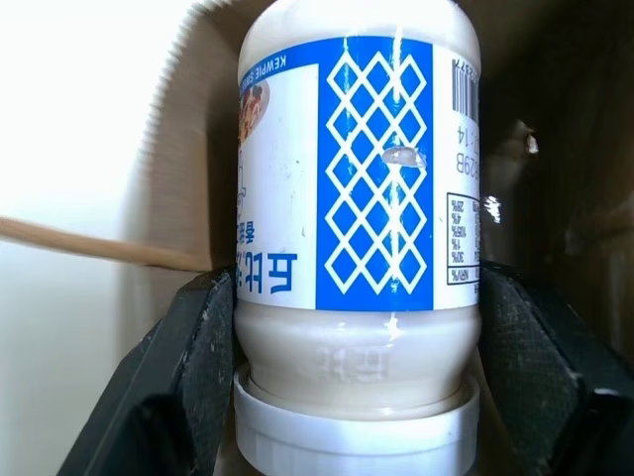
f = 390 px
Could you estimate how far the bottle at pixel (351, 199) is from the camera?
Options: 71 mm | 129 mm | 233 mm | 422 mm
71 mm
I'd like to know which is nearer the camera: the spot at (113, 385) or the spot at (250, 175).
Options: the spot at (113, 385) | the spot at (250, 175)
the spot at (113, 385)
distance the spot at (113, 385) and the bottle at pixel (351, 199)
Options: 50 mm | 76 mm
50 mm
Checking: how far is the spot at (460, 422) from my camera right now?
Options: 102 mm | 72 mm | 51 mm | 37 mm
72 mm
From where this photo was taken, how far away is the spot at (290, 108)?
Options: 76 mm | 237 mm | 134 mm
76 mm
